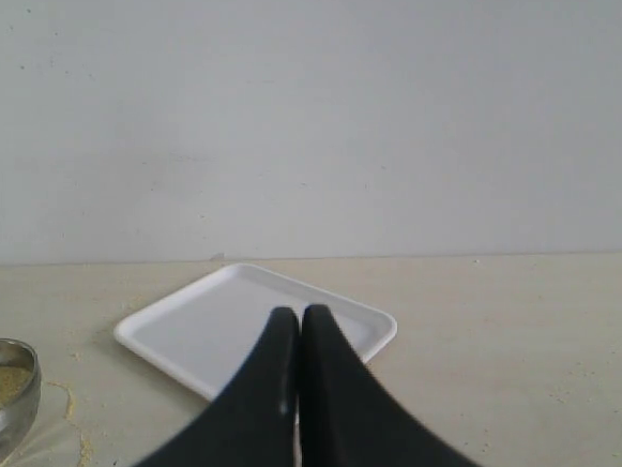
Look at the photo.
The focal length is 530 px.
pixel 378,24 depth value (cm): 58.6
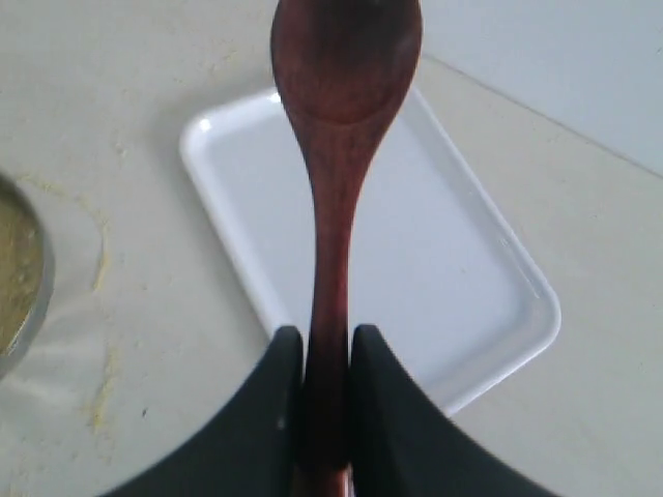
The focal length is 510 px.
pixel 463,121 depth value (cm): 42.9
